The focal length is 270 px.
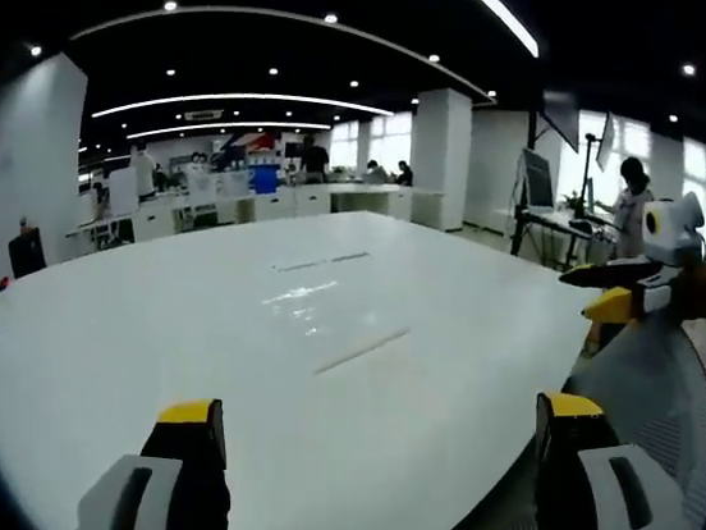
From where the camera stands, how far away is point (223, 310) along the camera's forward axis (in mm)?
441

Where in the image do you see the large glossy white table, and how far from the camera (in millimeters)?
(215, 339), 358 millimeters

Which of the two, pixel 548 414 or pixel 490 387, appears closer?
pixel 548 414

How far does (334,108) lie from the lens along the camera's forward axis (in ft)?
20.61

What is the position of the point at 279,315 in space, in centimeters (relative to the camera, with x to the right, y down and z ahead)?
(-12.3, 8.3, 43.5)

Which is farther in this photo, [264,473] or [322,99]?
[322,99]

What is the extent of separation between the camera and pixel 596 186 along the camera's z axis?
2766 millimetres

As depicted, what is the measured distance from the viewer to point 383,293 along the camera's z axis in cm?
52.5

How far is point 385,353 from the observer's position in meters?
0.35

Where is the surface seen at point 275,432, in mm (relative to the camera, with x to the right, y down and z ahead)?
(-80, 163, 224)

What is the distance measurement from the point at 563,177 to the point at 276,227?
4714mm

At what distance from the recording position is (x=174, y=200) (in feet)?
6.93

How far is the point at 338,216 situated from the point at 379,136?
569.4 centimetres

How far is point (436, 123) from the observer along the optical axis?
4.32 meters

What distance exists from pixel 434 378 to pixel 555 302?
0.41m

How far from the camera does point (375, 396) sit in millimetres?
277

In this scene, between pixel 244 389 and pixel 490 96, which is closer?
pixel 244 389

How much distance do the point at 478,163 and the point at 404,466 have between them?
18.474 ft
